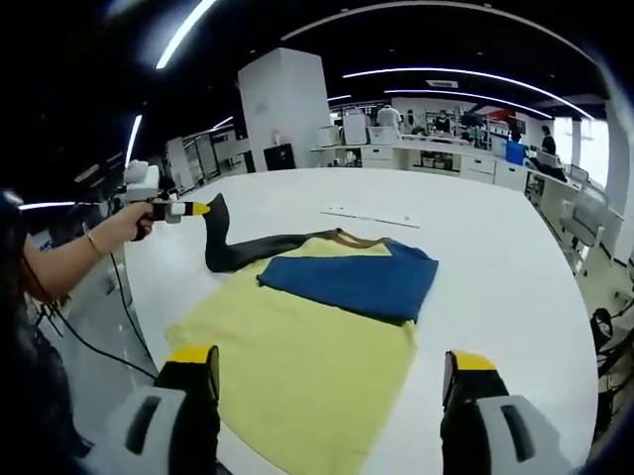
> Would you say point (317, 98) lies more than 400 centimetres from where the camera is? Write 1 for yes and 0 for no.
0
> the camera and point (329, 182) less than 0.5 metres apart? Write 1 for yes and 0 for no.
0
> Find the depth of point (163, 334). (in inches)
11.3 inches or so.
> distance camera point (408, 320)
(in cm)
That's 25.7 centimetres.
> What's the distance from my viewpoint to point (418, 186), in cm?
Roughly 71.3 centimetres from the viewpoint.
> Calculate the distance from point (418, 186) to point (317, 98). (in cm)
My estimate is 327.5 centimetres.
